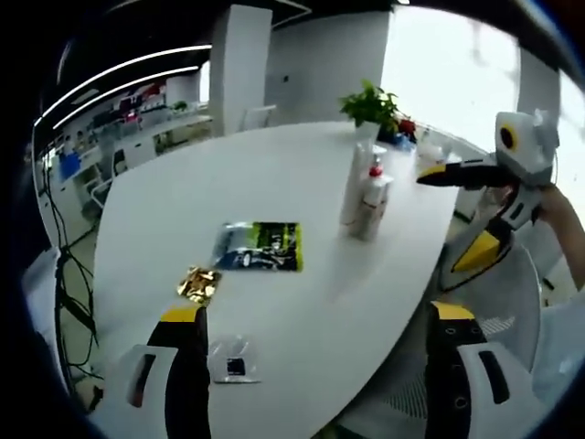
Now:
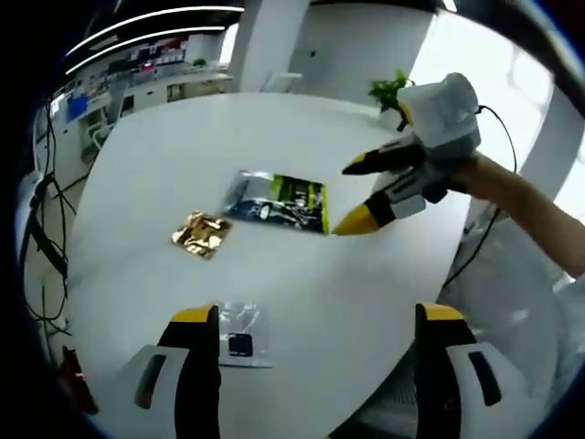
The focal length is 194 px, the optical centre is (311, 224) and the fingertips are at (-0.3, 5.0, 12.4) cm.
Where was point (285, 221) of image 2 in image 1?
[263, 265]
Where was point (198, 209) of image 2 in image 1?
[194, 265]
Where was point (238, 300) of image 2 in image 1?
[231, 334]
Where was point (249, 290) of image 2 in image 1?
[240, 325]
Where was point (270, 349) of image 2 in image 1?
[258, 369]
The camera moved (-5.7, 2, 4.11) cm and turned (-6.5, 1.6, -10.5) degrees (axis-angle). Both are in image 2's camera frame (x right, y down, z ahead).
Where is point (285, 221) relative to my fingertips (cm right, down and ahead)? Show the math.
Match in image 1: (263, 265)
Lens distortion: small
Corrected for the turn = (263, 265) rotated by (6.5, -1.6, 10.5) degrees = (253, 233)
Disparity in x = 253 - 285 = -32 px
Pixels from centre = 253 - 311 = -58 px
Depth = (focal length * move right - pixels from centre * move ahead) / disparity = (194 * (-5.7) - (-58) * 4.11) / (-32) = (-1105.8 - (-238.38)) / (-32) = -867.42 / (-32) = 27.1 cm
Right of the camera = (x - centre x) * depth / focal length = (285 - 311) * 27.1 / 194 = -3.6 cm
Down from the camera = (y - centre y) * depth / focal length = (221 - 224) * 27.1 / 194 = -0.4 cm
Offset = (right, down, depth) - fingertips = (-3.6, -0.4, 27.1) - (-0.3, 5.0, 12.4) = (-3.3, -5.4, 14.7) cm
Would closing now pinch that exact spot? no
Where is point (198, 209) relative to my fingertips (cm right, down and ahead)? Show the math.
Match in image 1: (194, 265)
Lens distortion: too large to triangulate
Depth ≈ 24.0 cm
Right of the camera ≈ -15.9 cm
Down from the camera ≈ -2.1 cm
Offset = (right, down, depth) - fingertips = (-15.9, -2.1, 24.0) - (-0.3, 5.0, 12.4) = (-15.6, -7.1, 11.6) cm
Would closing now pinch that exact spot? no
